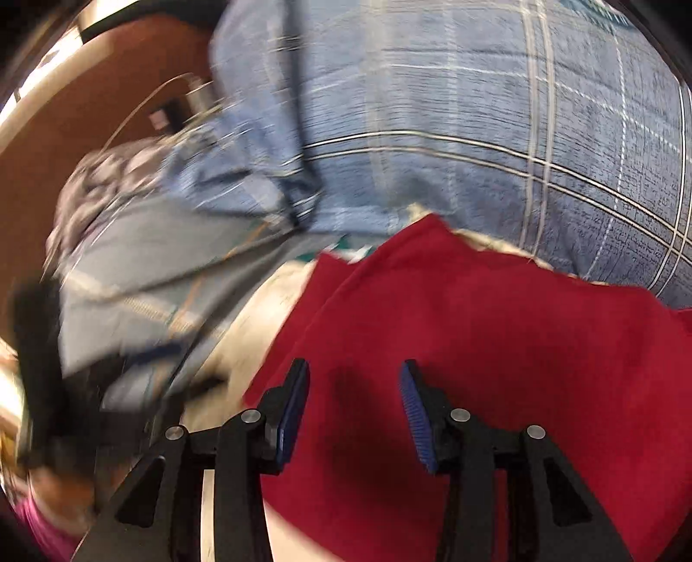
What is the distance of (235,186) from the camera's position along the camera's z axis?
0.983 ft

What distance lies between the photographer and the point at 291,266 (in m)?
0.27

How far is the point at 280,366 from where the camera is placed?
0.17m

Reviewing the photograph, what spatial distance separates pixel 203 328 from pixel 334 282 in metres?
0.16

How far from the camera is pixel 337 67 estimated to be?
0.22m

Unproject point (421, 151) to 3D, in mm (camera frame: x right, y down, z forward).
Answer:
(64, -133, 214)

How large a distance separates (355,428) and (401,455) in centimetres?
2.9

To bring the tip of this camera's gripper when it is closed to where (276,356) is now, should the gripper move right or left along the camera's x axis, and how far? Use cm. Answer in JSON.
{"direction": "left", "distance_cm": 5.4}

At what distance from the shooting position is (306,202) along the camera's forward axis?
341 mm

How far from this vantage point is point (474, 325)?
0.15m

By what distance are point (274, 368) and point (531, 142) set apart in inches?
10.31

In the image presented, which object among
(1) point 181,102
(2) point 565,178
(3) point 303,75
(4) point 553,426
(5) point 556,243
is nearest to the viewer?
(4) point 553,426

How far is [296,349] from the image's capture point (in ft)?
0.56

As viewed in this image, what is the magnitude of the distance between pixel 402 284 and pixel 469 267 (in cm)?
5.4

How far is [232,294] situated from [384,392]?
8.42 inches

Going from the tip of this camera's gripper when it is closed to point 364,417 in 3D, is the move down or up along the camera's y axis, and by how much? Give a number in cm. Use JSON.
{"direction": "down", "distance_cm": 3.0}

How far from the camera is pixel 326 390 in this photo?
0.15m

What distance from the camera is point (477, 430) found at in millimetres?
66

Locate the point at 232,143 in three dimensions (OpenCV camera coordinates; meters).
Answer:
(-0.160, -0.203, 0.287)

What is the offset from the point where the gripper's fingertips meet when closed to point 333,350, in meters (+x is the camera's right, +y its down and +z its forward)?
(-0.012, -0.002, 0.034)

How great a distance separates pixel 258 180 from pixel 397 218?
0.18 metres

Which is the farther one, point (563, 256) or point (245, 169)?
point (245, 169)

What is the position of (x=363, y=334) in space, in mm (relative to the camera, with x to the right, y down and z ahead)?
(8, 25, 167)

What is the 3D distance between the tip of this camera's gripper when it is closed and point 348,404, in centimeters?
2.7

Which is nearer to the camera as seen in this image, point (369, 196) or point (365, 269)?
point (365, 269)

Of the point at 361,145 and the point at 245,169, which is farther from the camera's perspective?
the point at 245,169

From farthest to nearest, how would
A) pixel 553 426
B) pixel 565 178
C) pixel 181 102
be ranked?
pixel 181 102, pixel 565 178, pixel 553 426
